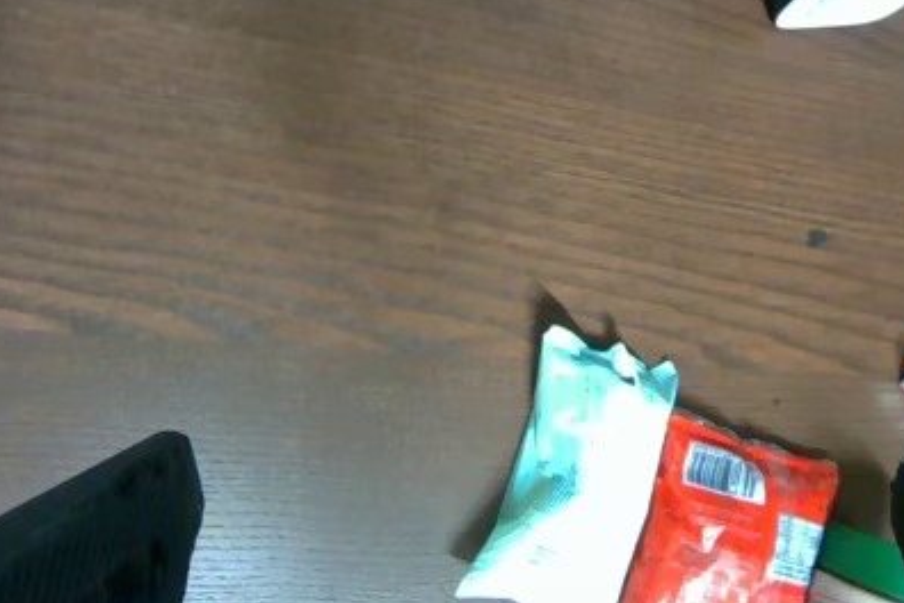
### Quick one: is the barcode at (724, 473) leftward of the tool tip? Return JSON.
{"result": false}

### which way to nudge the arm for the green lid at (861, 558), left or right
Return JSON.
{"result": "right"}

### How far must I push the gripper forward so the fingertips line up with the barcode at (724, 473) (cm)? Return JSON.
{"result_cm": 20.1}

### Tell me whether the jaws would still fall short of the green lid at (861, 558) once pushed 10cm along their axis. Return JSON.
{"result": true}

